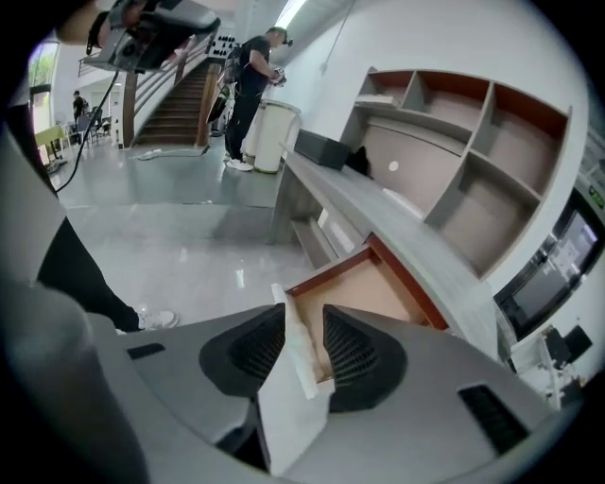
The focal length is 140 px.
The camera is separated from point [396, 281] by 25.9 cm.
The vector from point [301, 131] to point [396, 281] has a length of 62.2 cm.
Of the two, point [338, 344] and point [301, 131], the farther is point [301, 131].
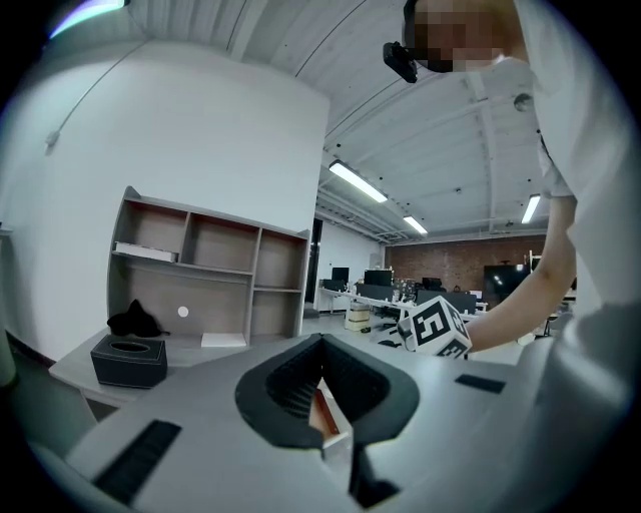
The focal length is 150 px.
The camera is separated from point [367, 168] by 238.1 cm.
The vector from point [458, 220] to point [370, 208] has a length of 275.8 cm.
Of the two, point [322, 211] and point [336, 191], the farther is point [322, 211].
